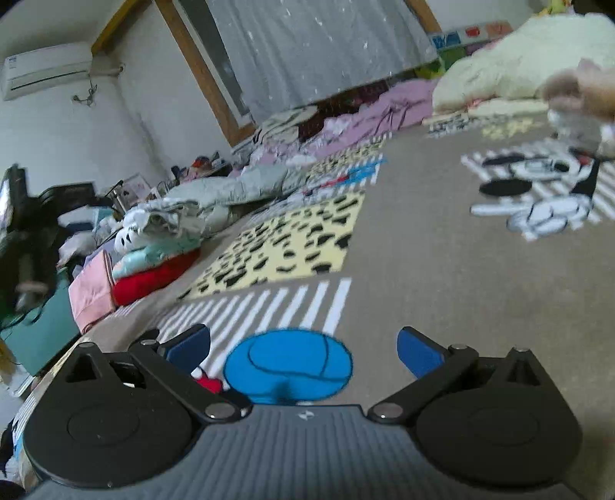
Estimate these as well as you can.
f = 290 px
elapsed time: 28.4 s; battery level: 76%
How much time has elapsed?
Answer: 28.4 seconds
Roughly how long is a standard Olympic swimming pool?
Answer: 50 metres
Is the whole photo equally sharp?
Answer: No, the dark object at the left edge looks blurry while much of the rest is clearer.
Using depth, how far is the point at (402, 197) from the point at (423, 269)? No need to be exact. Reply in plain English.
Answer: About 19 cm.
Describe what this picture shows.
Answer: A black gripper with blue pads is held over a bed with a grey-brown patterned cover, with piles of folded cloth and bedding along the far side, a curtained window and a wall-mounted air conditioner.
